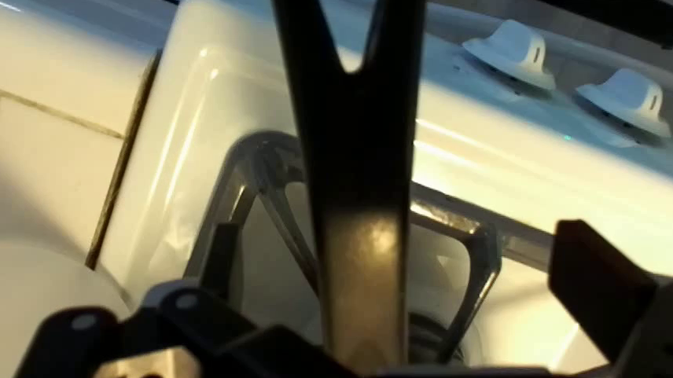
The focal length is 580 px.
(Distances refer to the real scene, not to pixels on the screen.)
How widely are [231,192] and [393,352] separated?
14.0cm

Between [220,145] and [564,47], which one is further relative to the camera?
[564,47]

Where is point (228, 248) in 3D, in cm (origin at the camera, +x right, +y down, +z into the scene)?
(-2.6, 1.4, 13.8)

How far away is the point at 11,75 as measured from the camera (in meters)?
0.247

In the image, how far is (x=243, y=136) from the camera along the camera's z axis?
0.268 m

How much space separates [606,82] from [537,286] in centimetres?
13.0

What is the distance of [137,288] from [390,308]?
0.179 meters

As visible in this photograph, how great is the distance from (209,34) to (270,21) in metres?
0.027

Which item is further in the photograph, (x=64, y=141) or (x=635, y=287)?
(x=64, y=141)

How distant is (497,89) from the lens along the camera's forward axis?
0.978 ft

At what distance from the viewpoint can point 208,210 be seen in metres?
0.277

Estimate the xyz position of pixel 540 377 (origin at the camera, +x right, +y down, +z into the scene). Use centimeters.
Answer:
(3.4, 3.1, 10.0)

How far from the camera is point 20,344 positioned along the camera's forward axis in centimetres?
21.5

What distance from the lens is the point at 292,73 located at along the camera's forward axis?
124mm

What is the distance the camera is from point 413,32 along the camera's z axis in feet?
0.405

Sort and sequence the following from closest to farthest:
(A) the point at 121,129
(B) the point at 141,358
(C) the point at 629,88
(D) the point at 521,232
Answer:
(B) the point at 141,358 < (A) the point at 121,129 < (D) the point at 521,232 < (C) the point at 629,88

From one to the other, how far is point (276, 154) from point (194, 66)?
5.5 cm

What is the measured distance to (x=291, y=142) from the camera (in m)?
0.271

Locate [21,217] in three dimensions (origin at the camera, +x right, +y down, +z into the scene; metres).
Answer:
(-0.152, 0.014, 0.269)

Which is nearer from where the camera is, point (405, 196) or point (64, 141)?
point (405, 196)

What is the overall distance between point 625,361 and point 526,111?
20.9 centimetres

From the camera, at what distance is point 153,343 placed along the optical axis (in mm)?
111

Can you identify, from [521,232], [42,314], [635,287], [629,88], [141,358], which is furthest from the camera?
[629,88]
